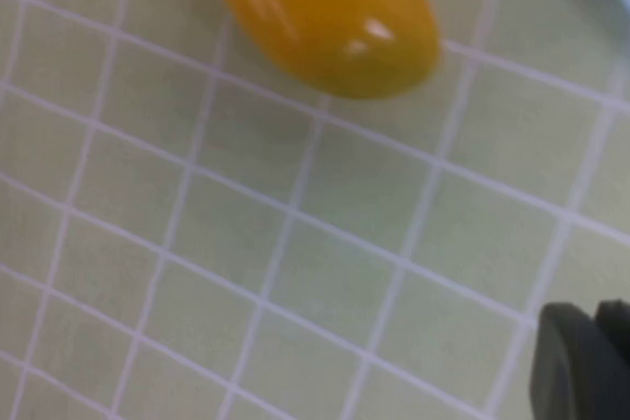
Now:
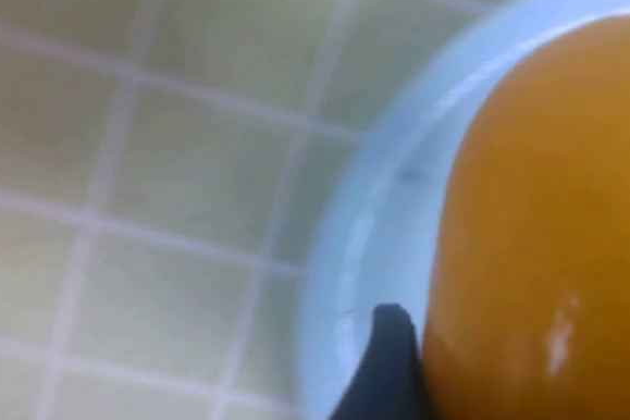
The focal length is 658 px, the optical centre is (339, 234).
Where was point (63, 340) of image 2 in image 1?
out of view
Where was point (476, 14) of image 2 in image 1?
out of view
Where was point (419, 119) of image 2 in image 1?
out of view
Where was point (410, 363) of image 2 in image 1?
on the gripper
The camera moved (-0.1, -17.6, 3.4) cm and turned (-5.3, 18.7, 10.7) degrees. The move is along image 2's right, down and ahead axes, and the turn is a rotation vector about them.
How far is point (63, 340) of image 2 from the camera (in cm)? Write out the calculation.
Match in image 1: out of view, so can't triangulate
Depth ≈ 19.5 cm
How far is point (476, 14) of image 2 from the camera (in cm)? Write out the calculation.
Match in image 1: out of view, so can't triangulate
Depth ≈ 18.4 cm
